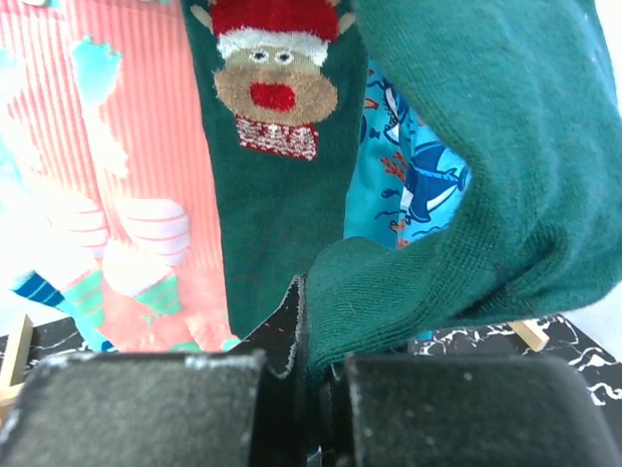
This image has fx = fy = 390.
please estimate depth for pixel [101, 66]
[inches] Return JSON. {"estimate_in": 7.6}
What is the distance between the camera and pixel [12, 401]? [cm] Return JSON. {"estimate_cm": 39.0}
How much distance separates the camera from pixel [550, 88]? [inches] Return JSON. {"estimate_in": 3.5}
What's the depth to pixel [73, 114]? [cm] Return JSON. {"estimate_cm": 21.3}
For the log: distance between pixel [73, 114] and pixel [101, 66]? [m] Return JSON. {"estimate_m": 0.037}
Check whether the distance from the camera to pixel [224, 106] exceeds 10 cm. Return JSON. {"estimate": true}
